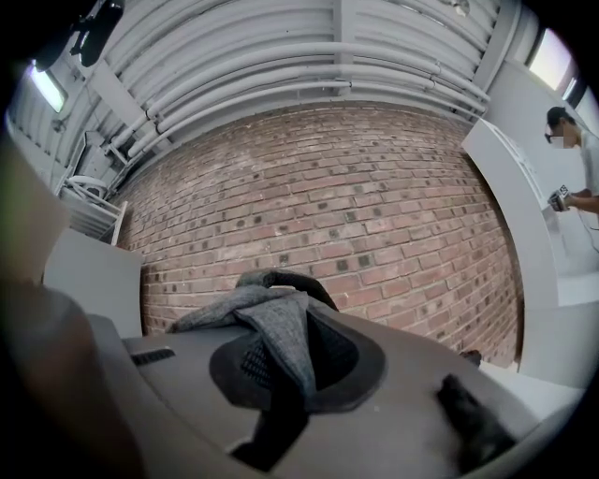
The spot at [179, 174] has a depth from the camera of 75.9 cm.
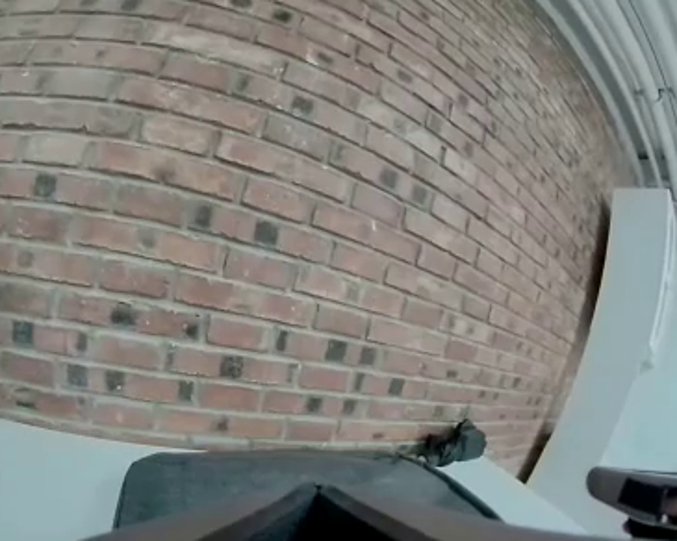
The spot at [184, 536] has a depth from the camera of 4.3 cm.
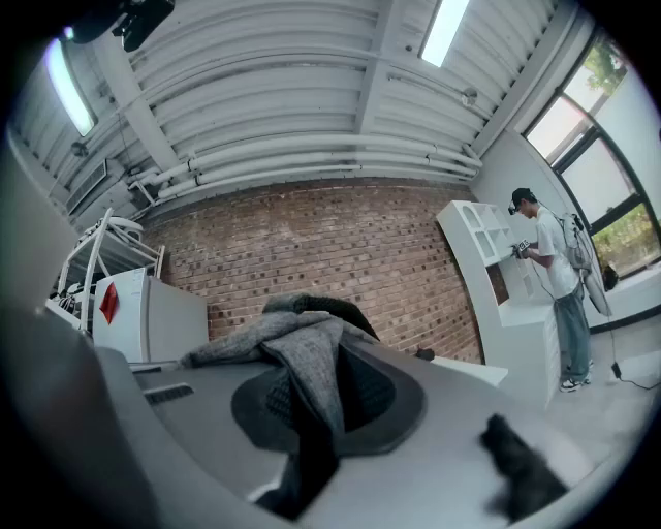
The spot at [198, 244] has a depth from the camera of 110.7 cm.
